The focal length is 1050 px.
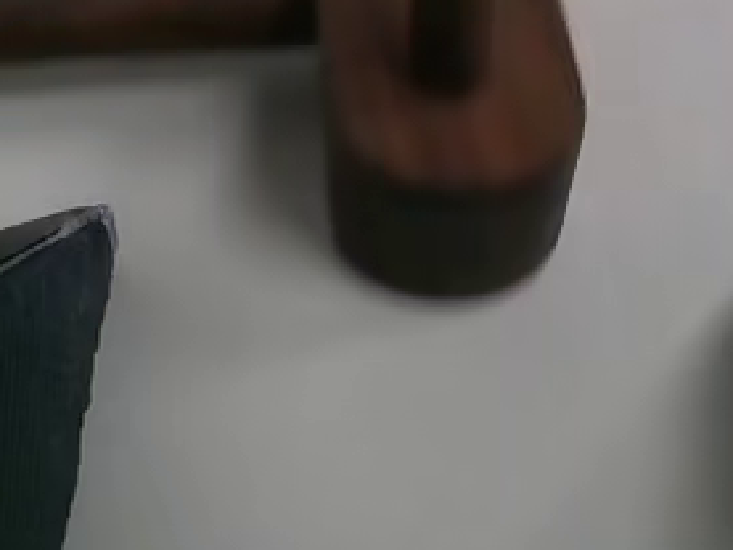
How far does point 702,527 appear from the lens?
0.299 ft

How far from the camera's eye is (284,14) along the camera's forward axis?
0.11 m

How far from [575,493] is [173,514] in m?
0.04

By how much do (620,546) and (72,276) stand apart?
2.01 inches

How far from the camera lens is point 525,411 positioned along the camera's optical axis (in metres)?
0.10

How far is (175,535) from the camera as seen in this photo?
9.2 centimetres

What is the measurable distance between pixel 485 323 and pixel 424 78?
0.02 m

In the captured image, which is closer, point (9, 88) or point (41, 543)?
point (41, 543)

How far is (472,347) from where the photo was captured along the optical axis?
0.329ft

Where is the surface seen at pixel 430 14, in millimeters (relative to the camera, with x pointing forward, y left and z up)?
(90, -6, 23)

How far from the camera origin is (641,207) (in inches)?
4.26

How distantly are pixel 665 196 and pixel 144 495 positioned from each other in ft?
0.20

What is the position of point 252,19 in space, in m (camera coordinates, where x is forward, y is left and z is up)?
(0.114, 0.013, 0.028)

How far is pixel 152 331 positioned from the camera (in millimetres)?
101

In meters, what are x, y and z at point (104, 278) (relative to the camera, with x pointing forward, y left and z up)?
(0.100, 0.025, 0.000)

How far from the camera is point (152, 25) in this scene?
0.11 m

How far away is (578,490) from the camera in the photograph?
0.304ft
